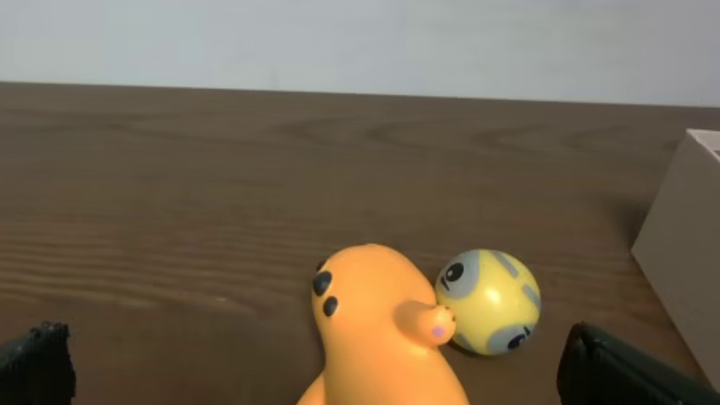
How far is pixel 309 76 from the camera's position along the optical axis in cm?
59.4

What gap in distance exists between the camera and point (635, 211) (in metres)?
0.45

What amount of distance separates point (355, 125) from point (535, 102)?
23.3 cm

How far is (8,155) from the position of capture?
437 mm

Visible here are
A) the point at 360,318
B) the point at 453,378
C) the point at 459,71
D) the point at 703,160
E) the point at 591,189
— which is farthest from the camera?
the point at 459,71

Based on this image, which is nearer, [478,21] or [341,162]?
[341,162]

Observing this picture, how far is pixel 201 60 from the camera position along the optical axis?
57.4 centimetres

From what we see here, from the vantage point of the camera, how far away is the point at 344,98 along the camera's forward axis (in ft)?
1.94

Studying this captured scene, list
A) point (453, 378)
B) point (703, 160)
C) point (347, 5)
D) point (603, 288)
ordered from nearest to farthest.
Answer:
1. point (453, 378)
2. point (703, 160)
3. point (603, 288)
4. point (347, 5)

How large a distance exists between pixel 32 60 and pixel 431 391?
1.929 ft

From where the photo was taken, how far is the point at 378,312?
0.818 feet

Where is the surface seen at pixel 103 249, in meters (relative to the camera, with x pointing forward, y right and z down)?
(0.349, -0.182, 0.033)

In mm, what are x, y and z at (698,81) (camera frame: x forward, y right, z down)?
(631, 394, -143)

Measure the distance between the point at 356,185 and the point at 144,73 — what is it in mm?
315

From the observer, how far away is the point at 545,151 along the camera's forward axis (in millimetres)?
525

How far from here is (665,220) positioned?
0.35m

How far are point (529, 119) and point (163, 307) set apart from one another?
43.8cm

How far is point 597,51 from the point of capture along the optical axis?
60.0 cm

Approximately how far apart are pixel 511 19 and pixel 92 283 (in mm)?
493

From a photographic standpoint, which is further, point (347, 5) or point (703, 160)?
point (347, 5)

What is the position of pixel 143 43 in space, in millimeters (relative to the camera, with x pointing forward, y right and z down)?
(556, -248, -182)

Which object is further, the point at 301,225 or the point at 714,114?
the point at 714,114

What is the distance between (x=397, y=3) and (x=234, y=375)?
426mm
